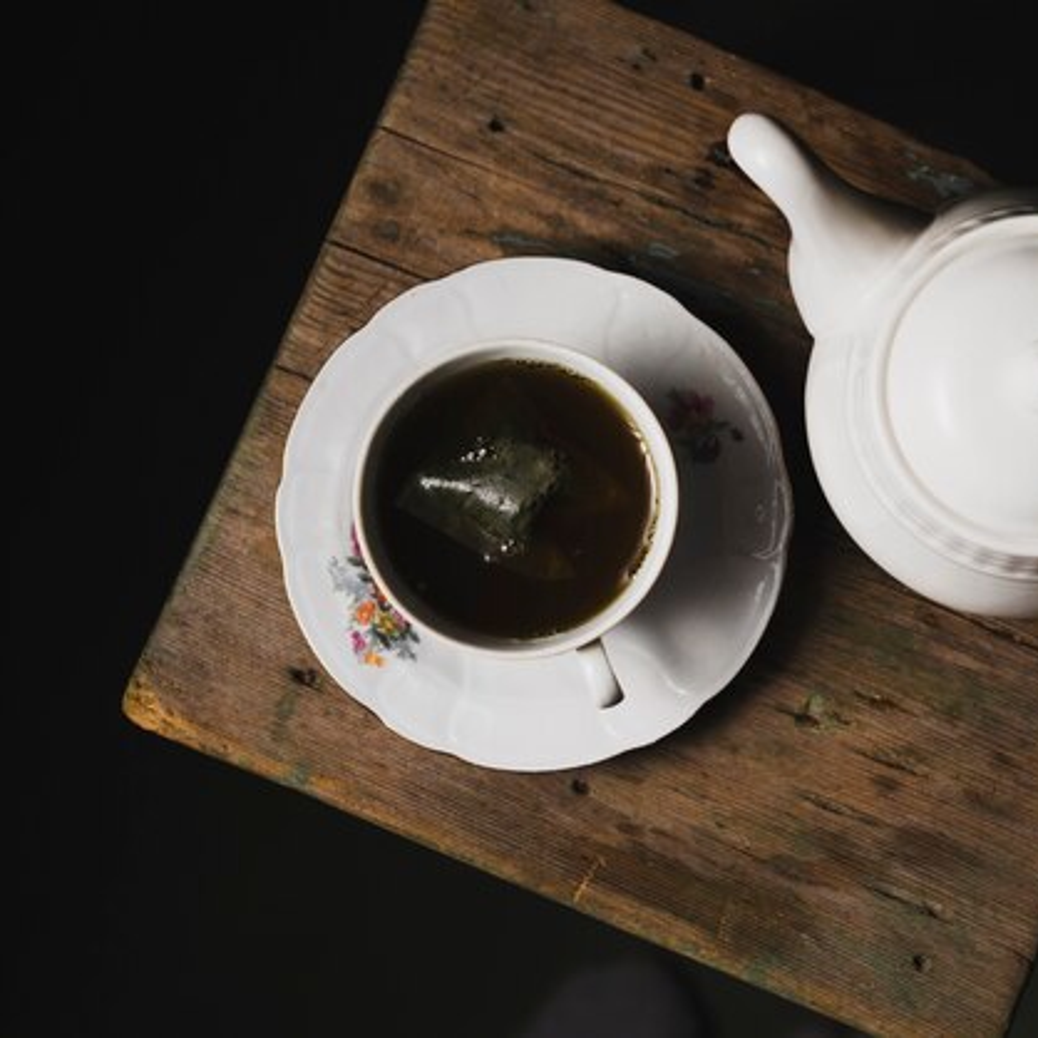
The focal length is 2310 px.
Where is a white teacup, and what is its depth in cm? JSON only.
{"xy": [654, 525], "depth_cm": 69.9}
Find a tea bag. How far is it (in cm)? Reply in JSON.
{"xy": [492, 502], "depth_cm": 69.0}
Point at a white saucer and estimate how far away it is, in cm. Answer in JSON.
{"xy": [674, 612], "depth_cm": 72.0}
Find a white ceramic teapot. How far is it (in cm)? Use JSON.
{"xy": [1011, 403], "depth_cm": 58.8}
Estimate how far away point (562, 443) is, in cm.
69.8
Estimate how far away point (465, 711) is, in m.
0.724
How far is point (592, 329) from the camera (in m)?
0.722
